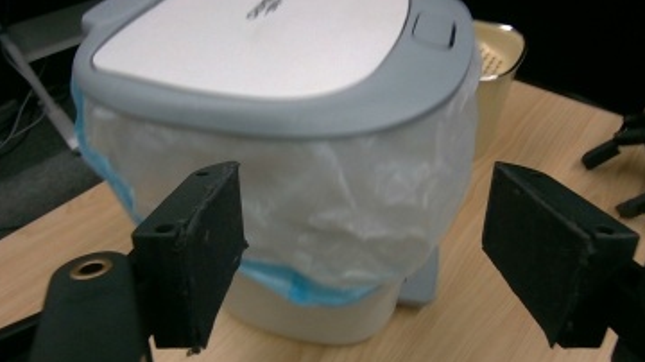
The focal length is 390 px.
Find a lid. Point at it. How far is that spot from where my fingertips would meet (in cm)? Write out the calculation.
Where the fingertips would meet: pixel (373, 206), depth ≈ 11.2 cm
Lid: pixel (294, 60), depth ≈ 17.9 cm
Forward = object depth - fingertip depth = 17.9 - 11.2 = 6.7 cm
Right of the fingertips ≈ -3.0 cm
Down from the fingertips ≈ -6.6 cm
Straight-line distance = sqrt(forward^2 + right^2 + down^2) = sqrt(6.7^2 + (-3.0)^2 + (-6.6)^2) = 9.9 cm
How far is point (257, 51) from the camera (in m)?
0.19
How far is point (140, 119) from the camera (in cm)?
16.7
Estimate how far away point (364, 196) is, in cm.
17.3
